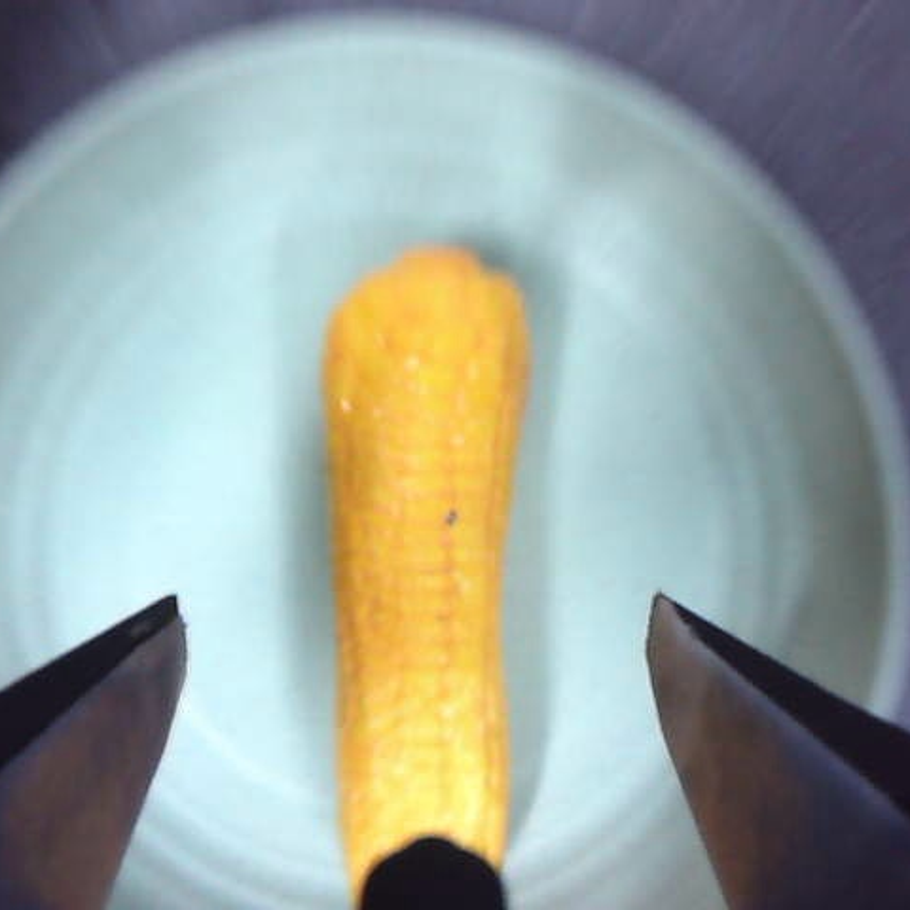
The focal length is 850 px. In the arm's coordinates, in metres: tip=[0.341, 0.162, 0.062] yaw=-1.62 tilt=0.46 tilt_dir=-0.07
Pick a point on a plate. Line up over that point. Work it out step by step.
Plate: at (46, 435)
Where the gripper would land: (416, 605)
Offset right in the image ≈ -0.081 m
Offset up in the image ≈ 0.033 m
Image right, in the arm's axes = (cos(yaw), sin(yaw)) = (cos(-1.62), sin(-1.62)) = (-0.049, -0.999)
Image up, in the arm's axes = (-sin(yaw), cos(yaw)) = (0.999, -0.049)
Move = offset right × image right + offset up × image up = -0.081 × (-0.049, -0.999) + 0.033 × (0.999, -0.049) = (0.037, 0.079) m
Goal = tip + move = (0.341, 0.162) + (0.037, 0.079) = (0.378, 0.241) m
Length of the move = √(0.037² + 0.079²) = 0.087 m
Lined up already (within 0.02 m)? 0.087 ≥ 0.02, so no
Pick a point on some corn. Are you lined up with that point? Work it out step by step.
Corn: at (416, 637)
Where the gripper would land: (416, 605)
Offset right in the image ≈ -0.001 m
Offset up in the image ≈ -0.006 m
Image right, in the arm's axes = (cos(yaw), sin(yaw)) = (cos(-1.62), sin(-1.62)) = (-0.049, -0.999)
Image up, in the arm's axes = (-sin(yaw), cos(yaw)) = (0.999, -0.049)
Move = offset right × image right + offset up × image up = -0.001 × (-0.049, -0.999) + (-0.006) × (0.999, -0.049) = (-0.006, 0.001) m
Goal = tip + move = (0.341, 0.162) + (-0.006, 0.001) = (0.335, 0.163) m
Length of the move = √((-0.006)² + 0.001²) = 0.006 m
Lined up (within 0.02 m)? 0.006 < 0.02, so yes
